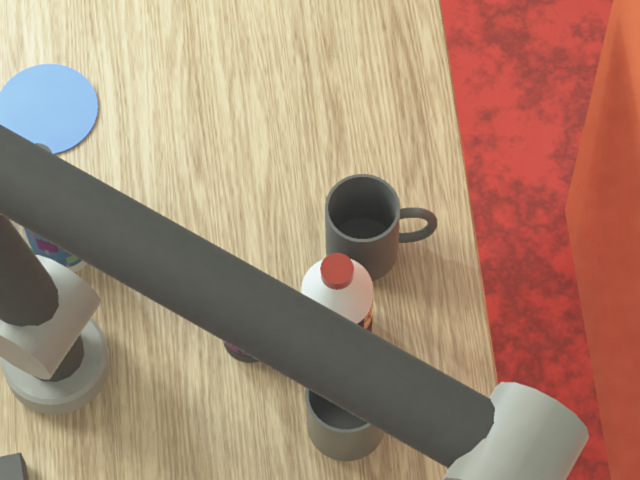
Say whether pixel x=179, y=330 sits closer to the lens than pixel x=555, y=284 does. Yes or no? Yes.
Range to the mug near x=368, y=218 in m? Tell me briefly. The mug near x=368, y=218 sits about 1.97 m away.
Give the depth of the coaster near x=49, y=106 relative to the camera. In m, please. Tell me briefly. The depth is 2.03 m.
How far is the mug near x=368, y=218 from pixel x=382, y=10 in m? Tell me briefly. They're about 0.24 m apart.
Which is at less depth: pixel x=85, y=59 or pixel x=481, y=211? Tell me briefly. Pixel x=85, y=59 is closer to the camera.
